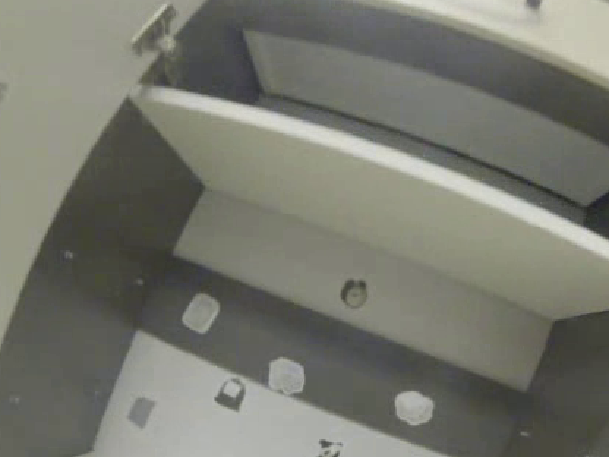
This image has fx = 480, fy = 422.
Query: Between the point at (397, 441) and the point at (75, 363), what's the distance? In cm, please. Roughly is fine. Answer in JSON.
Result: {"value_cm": 39}
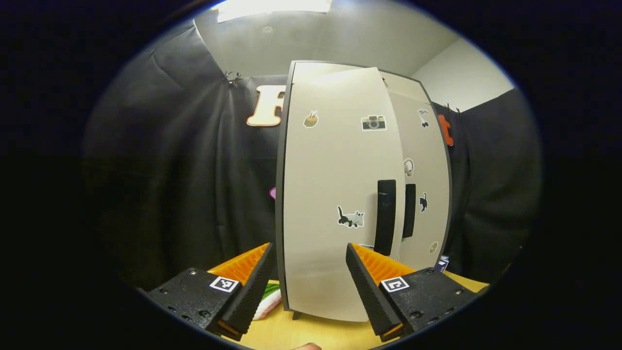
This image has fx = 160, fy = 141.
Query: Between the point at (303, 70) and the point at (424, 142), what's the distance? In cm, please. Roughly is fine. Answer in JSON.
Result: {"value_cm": 47}
